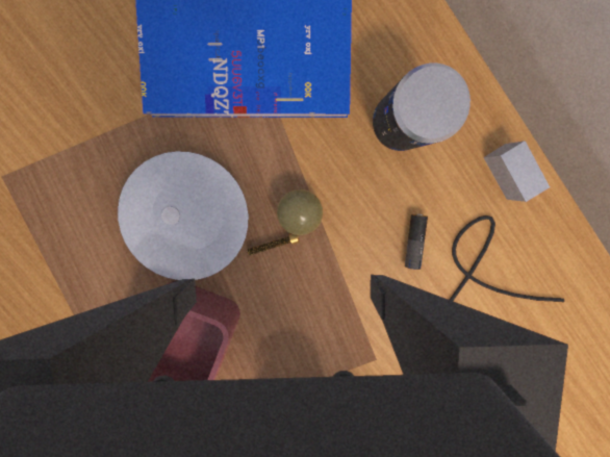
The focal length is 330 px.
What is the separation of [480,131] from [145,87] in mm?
418

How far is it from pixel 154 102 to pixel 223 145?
91mm

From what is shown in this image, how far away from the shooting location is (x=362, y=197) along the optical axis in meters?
0.428

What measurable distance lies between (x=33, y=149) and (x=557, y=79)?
2.794 feet

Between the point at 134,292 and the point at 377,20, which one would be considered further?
the point at 134,292

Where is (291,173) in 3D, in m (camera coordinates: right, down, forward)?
(-0.017, -0.072, 0.424)

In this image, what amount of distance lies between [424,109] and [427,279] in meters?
0.236

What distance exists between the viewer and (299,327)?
0.458 metres

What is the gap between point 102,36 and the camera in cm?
40.0

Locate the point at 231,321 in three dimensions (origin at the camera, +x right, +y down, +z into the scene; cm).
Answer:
(-9.1, 11.5, 41.2)

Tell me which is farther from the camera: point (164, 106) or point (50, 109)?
point (50, 109)

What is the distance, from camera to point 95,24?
15.66 inches

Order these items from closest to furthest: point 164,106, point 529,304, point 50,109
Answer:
point 164,106 → point 50,109 → point 529,304

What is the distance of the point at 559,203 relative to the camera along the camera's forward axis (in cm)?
42.7

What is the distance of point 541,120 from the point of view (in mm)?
693

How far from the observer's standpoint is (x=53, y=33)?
0.400 metres

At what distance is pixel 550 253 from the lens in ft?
1.437
